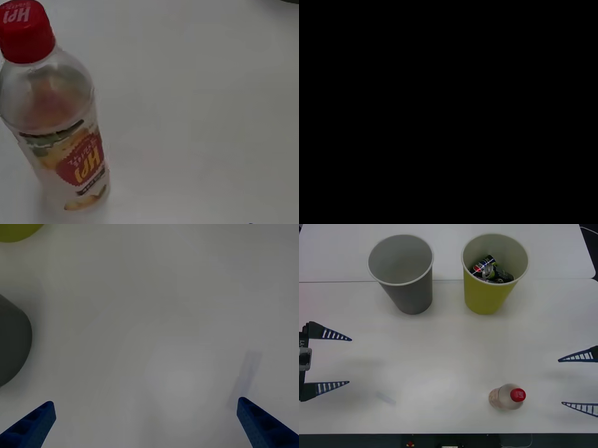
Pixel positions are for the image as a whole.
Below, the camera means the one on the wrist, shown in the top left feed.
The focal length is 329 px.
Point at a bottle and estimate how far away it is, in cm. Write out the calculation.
Location: (49, 113)
Edge pixels: (9, 128), (90, 79)
Apparent span = sqrt((90 - 9)^2 + (128 - 79)^2) = 95 px
True span ≈ 6.2 cm
Distance = focal length * true span / apparent span = 329 * 6.2 / 95 = 21.5 cm
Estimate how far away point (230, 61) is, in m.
0.44
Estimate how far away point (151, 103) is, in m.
0.40
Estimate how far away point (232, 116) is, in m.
0.39
